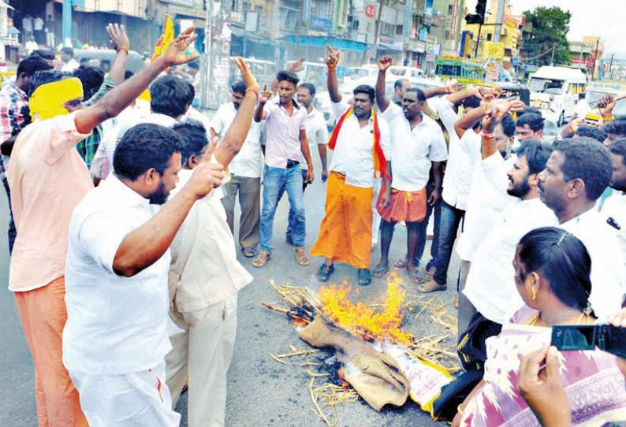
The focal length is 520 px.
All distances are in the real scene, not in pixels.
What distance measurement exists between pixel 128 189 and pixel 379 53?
48383 mm

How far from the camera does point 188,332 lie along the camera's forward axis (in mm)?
2900

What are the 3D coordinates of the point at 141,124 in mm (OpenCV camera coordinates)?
(-716, -371, 2166)

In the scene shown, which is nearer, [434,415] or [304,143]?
[434,415]

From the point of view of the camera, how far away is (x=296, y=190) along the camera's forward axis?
599cm

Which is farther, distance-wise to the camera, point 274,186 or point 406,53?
point 406,53

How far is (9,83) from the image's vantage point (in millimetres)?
4742

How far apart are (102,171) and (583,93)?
2879 cm

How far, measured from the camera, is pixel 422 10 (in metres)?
51.9

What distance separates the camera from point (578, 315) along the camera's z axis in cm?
173

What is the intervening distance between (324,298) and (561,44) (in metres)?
64.7

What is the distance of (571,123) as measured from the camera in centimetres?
576

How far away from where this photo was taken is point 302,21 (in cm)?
3828

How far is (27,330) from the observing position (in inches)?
109

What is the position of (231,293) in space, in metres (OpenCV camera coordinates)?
(-0.45, 0.44, 2.85)

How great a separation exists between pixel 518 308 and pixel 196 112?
3363 mm

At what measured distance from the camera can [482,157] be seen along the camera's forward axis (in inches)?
147

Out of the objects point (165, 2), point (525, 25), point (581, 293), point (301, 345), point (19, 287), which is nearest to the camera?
point (581, 293)

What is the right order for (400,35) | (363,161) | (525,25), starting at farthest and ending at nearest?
(525,25), (400,35), (363,161)

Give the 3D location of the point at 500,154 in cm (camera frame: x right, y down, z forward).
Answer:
(144, -46, 399)

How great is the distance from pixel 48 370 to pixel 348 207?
3486 millimetres

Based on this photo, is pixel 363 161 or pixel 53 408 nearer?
pixel 53 408

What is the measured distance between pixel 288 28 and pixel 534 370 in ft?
129
